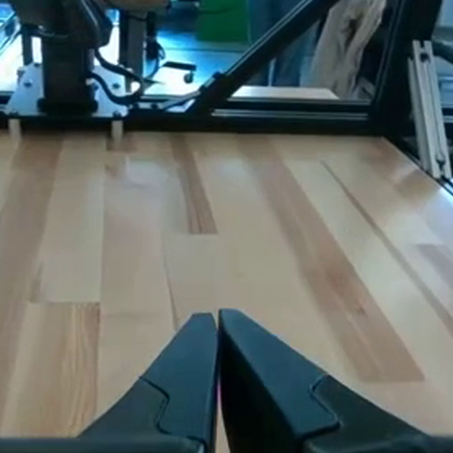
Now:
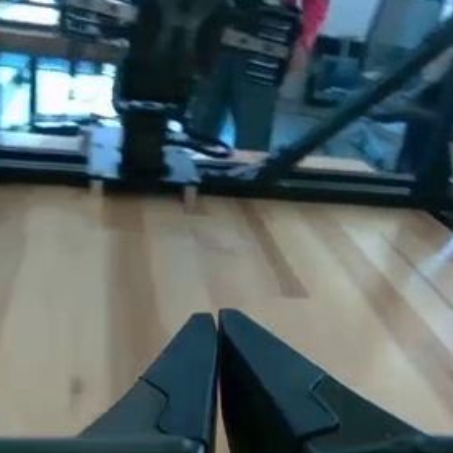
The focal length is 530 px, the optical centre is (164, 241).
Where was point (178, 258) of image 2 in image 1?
[83, 196]
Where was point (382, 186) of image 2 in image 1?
[334, 113]
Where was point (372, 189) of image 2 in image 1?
[323, 117]
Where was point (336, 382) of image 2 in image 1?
on the gripper
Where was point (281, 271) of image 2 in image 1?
[196, 206]
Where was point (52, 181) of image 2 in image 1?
out of view
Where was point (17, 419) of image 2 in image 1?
out of view
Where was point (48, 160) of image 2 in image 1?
out of view
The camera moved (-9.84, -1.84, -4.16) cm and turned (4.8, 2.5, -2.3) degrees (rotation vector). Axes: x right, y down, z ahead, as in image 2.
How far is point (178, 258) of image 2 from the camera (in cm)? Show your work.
Match in image 1: (83, 196)
Lens distortion: small
With the camera's turn undone = (83, 196) rotated by (-4.8, -2.5, 2.3) degrees = (61, 237)
Disparity in x = 61 - 178 = -117 px
Pixels from centre = 61 - 164 = -103 px
Depth = (focal length * move right - pixels from centre * move ahead) / disparity = (530 * (-9.84) - (-103) * (-4.16)) / (-117) = (-5215.2 - 428.48) / (-117) = -5643.68 / (-117) = 48.2 cm
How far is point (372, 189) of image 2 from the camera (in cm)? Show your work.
Match in image 1: (323, 117)
Lens distortion: small
With the camera's turn undone = (323, 117) rotated by (-4.8, -2.5, 2.3) degrees = (300, 170)
Disparity in x = 300 - 372 = -72 px
Pixels from centre = 300 - 164 = 136 px
Depth = (focal length * move right - pixels from centre * move ahead) / disparity = (530 * (-9.84) - 136 * (-4.16)) / (-72) = (-5215.2 - (-565.76)) / (-72) = -4649.44 / (-72) = 64.6 cm
